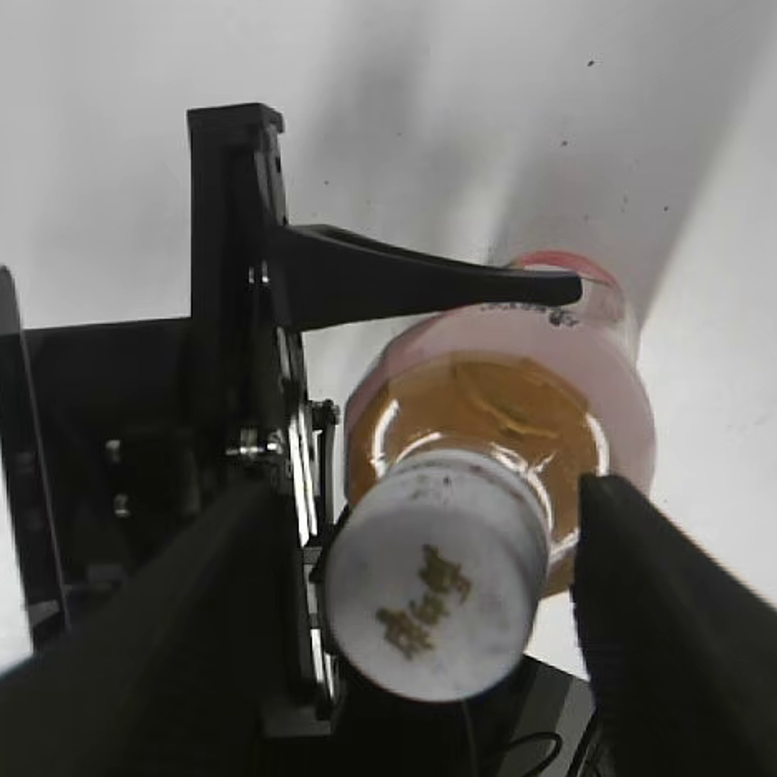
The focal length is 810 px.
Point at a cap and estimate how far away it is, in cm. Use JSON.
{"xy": [439, 557], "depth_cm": 9.7}
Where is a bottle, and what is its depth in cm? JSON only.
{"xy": [480, 419], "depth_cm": 13.0}
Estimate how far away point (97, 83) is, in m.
0.34
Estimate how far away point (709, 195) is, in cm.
29.6
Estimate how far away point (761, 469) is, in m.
0.31
